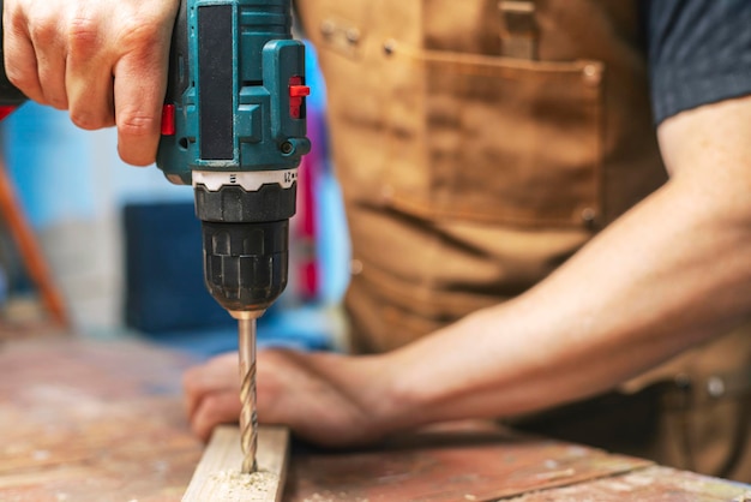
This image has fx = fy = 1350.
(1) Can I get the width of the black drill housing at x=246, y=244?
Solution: approximately 3.6 centimetres
